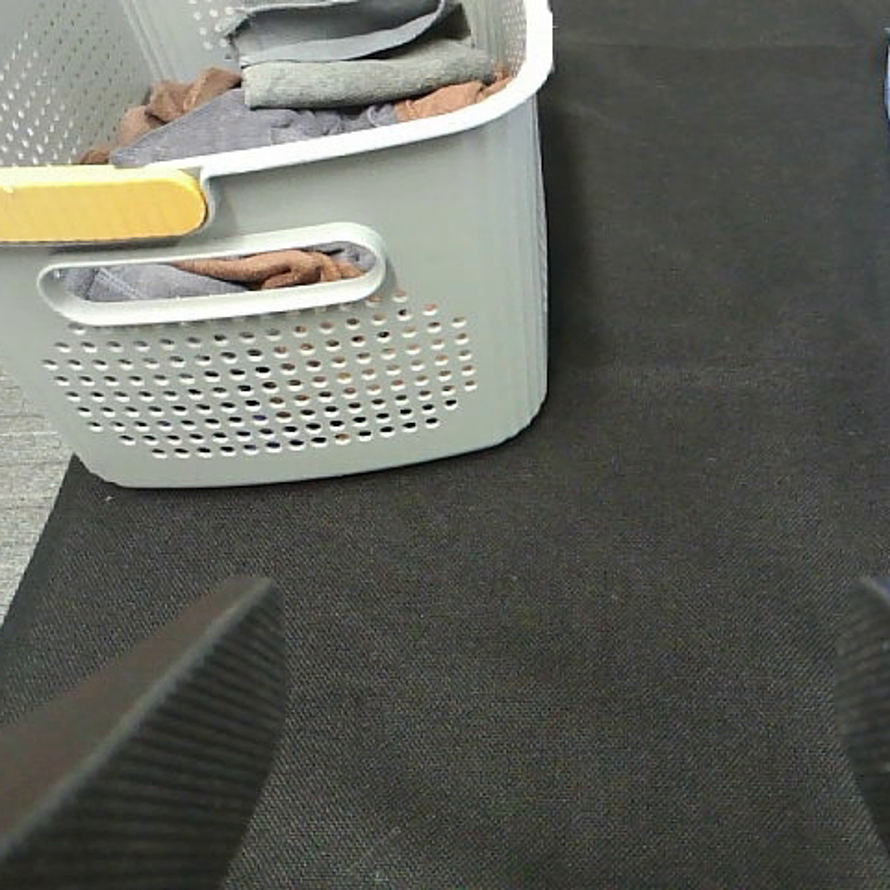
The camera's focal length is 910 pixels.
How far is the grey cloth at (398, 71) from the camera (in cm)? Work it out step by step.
True span ~ 15.0 cm
Edge pixels: (246, 94), (490, 58)
Apparent span = sqrt((490 - 246)**2 + (94 - 58)**2) = 247 px
Depth = focal length * true span / apparent span = 910 * 15.0 / 247 = 55.3 cm
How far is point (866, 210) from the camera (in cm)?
56.2
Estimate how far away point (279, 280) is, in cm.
46.3
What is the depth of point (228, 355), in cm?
36.8
